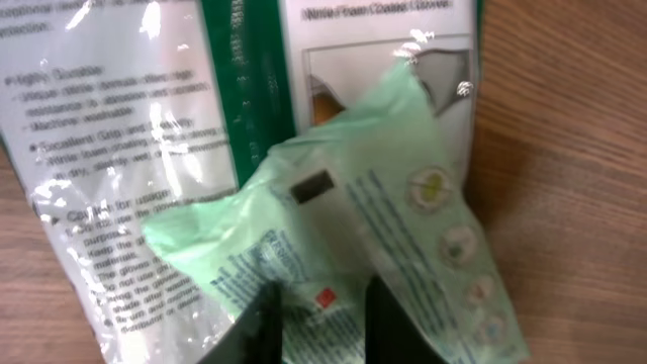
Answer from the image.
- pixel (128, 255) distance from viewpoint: 10.1 cm
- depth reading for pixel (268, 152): 10.2 cm
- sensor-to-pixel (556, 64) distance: 12.5 cm
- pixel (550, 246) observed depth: 15.2 cm
